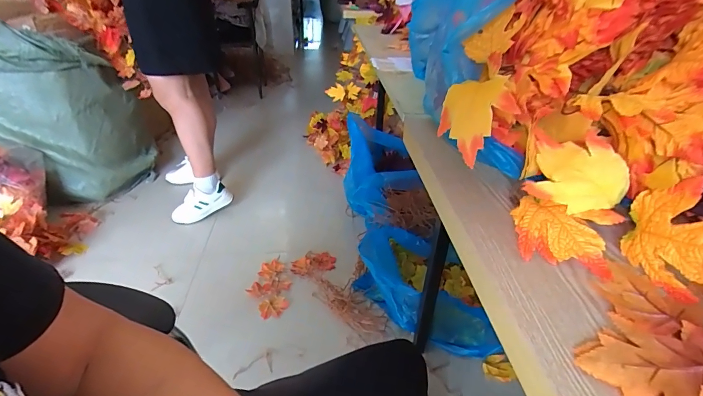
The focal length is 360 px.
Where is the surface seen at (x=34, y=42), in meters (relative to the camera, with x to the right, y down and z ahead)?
(-1.260, -0.618, 1.428)

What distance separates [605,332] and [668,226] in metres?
0.102

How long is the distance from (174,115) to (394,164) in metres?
1.014

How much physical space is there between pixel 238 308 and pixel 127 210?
897mm

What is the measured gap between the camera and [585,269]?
1.002 feet

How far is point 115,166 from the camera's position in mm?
1722

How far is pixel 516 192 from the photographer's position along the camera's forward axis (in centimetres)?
37.7

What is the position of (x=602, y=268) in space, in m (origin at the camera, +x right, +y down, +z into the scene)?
(0.214, 0.060, 0.306)

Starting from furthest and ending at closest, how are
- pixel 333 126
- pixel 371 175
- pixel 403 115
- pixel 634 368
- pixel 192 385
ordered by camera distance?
pixel 333 126 → pixel 371 175 → pixel 403 115 → pixel 192 385 → pixel 634 368

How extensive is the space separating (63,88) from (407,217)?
1571mm

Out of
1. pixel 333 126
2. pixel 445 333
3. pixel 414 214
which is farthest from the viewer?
pixel 333 126

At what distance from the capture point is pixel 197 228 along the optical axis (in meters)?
1.593

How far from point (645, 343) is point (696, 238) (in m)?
0.089

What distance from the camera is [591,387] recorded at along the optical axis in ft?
0.733

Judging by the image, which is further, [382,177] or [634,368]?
[382,177]

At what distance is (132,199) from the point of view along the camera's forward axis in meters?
1.766

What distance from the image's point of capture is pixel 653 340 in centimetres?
24.2

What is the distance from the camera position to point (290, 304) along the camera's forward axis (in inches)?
48.20

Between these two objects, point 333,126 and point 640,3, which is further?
point 333,126

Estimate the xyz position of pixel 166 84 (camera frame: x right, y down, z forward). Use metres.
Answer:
(-0.725, -0.447, 1.408)

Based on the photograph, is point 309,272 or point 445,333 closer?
point 445,333

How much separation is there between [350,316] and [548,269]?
911mm

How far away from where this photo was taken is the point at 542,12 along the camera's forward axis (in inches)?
14.88
